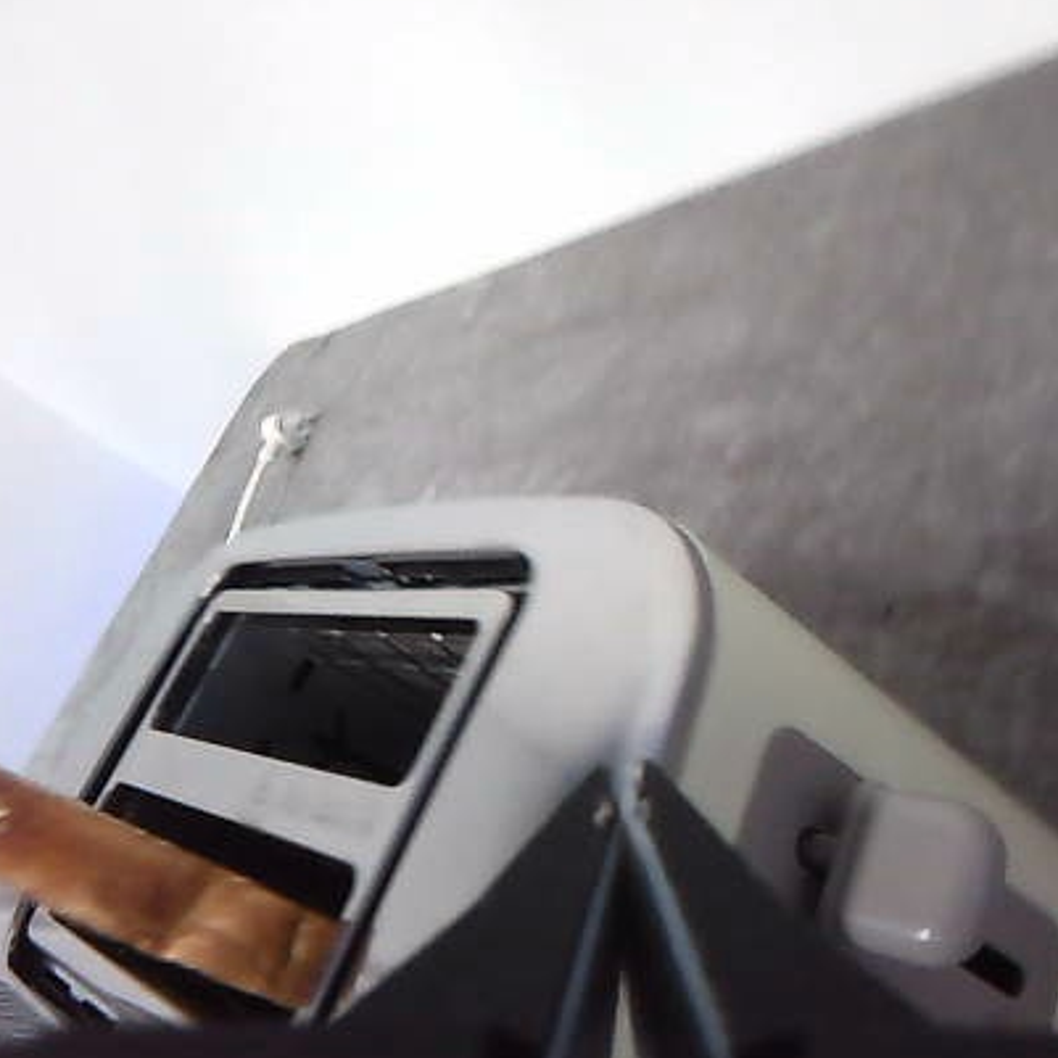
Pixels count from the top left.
> Suppose wrapping paper unrolled sideways across the frame reached the button at pixel (x=914, y=882) first and the toaster at pixel (x=629, y=650) second. Which edge, right or left, did it start at?
right
> Rejecting the object shown lower in the frame, which of the button at pixel (x=914, y=882) or the toaster at pixel (x=629, y=650) would be chosen?
the toaster
